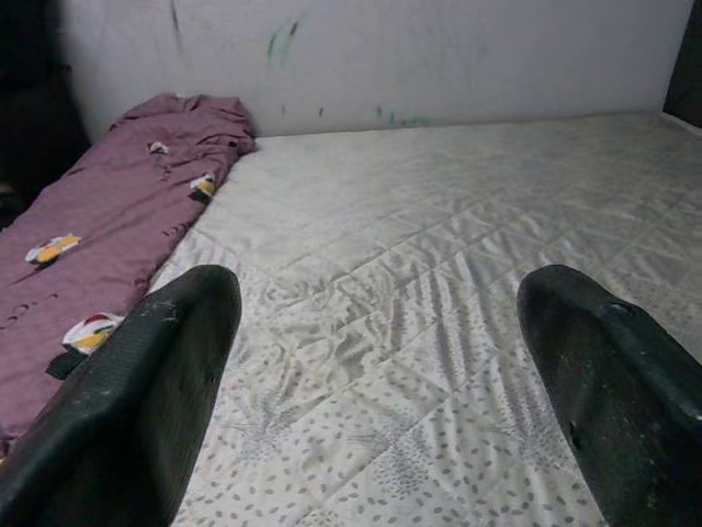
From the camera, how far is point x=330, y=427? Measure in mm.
490 mm.
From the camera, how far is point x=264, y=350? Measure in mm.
602 mm.
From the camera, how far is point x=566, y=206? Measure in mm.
871 mm.
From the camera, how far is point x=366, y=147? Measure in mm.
1248 mm.
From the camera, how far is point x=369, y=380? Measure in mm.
542 mm.
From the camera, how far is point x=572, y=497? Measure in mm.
405 mm.
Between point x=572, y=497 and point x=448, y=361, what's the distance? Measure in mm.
195 mm.
